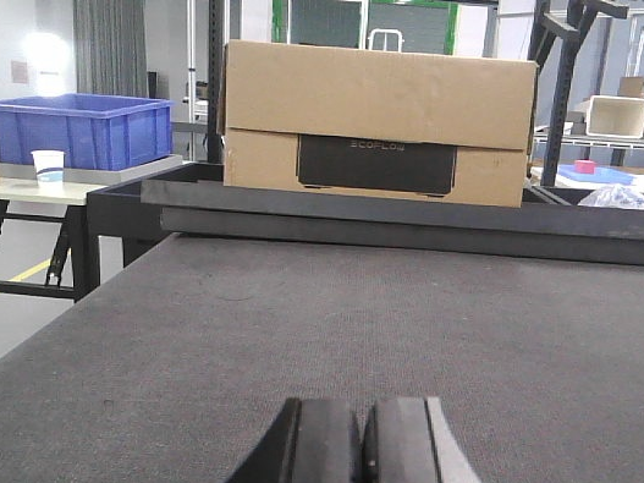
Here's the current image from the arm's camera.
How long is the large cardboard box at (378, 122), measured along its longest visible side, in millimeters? approximately 450 mm
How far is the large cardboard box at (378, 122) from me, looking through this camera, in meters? approximately 0.885 m
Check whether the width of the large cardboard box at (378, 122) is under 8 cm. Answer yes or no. no
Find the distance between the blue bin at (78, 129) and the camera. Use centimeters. approximately 139.2 cm
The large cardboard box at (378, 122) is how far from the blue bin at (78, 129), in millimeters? approximately 834 mm
